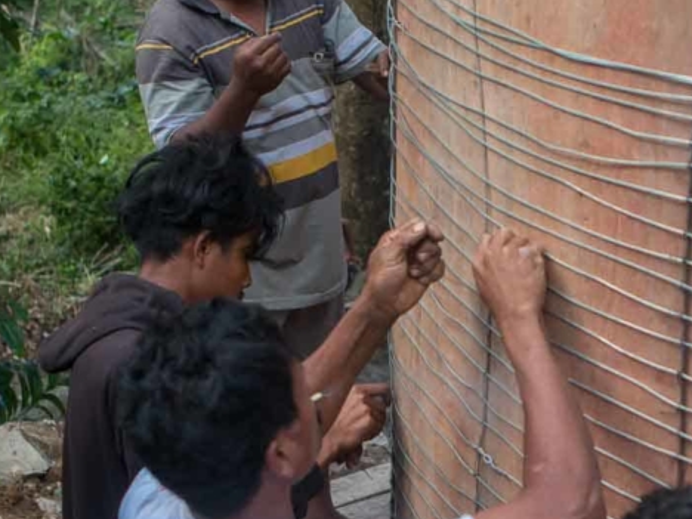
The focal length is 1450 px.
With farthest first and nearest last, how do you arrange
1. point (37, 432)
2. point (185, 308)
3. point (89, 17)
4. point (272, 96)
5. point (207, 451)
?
point (89, 17) → point (37, 432) → point (272, 96) → point (185, 308) → point (207, 451)

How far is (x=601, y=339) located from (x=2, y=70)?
678 cm

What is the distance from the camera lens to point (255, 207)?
2.35m

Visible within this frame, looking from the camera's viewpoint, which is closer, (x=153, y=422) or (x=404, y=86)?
(x=153, y=422)

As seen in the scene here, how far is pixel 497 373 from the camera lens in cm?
242

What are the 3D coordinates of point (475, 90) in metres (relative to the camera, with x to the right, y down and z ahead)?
(0.21, -0.27, 2.32)

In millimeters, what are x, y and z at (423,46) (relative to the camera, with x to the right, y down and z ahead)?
(137, -375, 2544)

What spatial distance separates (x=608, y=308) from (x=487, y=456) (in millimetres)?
465

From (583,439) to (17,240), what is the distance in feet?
17.0

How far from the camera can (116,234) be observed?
22.3 feet

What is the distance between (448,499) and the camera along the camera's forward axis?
2723 mm

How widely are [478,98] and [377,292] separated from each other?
0.35 meters

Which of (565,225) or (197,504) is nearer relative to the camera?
(197,504)

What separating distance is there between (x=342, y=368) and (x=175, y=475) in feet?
2.28

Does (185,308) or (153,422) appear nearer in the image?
(153,422)

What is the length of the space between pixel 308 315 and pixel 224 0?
80 cm

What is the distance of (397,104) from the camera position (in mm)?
2834

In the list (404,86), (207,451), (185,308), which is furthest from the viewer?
(404,86)

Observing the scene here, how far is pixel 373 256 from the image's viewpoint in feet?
7.60

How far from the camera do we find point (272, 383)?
1.75 metres

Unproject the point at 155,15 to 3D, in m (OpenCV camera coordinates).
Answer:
(-0.44, -0.57, 3.38)

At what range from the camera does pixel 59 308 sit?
6.18m

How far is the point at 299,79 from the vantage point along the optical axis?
3429 mm
